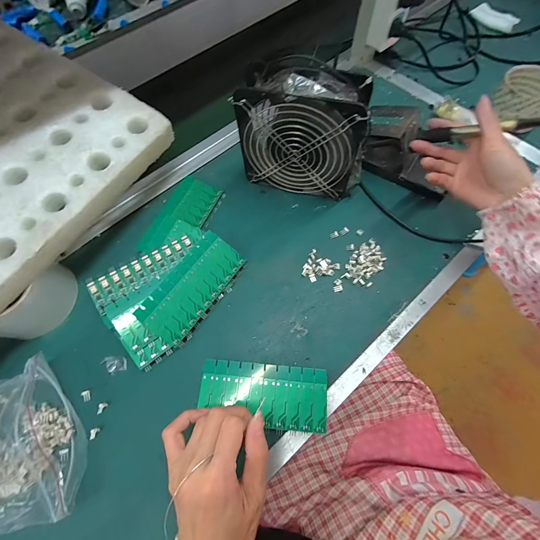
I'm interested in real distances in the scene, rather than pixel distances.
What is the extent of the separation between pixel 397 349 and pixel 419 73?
90.3 centimetres

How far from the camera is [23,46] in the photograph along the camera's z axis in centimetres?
38.3

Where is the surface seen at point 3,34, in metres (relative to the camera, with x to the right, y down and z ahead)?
(-0.373, -0.329, 0.384)

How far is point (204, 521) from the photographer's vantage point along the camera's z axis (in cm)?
19.4

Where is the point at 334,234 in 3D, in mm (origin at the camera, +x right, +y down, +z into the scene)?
(91, -50, 385)

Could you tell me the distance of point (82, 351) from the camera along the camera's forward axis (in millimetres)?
339

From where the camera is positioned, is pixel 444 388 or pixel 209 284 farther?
pixel 444 388

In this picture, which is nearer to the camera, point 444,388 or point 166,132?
point 166,132

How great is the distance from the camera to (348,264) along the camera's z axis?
36.4 cm

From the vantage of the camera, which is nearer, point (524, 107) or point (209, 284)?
point (209, 284)

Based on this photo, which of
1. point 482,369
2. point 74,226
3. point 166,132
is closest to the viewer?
point 74,226

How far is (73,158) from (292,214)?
28.6cm

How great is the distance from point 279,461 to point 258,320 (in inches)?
5.89

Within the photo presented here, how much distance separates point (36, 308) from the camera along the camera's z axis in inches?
13.11

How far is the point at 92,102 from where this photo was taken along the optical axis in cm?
36.1

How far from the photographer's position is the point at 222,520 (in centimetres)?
19.3

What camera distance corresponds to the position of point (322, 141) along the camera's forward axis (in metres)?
0.32

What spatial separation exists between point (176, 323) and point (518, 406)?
4.156ft

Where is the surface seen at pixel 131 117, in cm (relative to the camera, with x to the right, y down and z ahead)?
(-18.2, -20.1, 36.0)

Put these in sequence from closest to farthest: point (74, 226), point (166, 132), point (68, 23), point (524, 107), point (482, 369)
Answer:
1. point (74, 226)
2. point (166, 132)
3. point (524, 107)
4. point (68, 23)
5. point (482, 369)

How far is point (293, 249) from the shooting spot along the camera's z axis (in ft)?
1.24

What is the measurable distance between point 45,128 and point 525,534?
0.62 meters

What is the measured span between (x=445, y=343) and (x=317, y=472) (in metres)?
0.86
